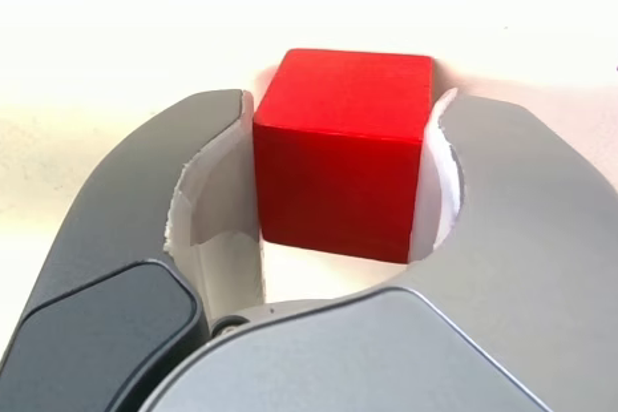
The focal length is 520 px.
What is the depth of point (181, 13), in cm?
15.7
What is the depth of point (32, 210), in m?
0.242
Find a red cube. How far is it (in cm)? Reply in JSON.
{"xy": [340, 117], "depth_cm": 11.6}
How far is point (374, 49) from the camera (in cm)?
14.5
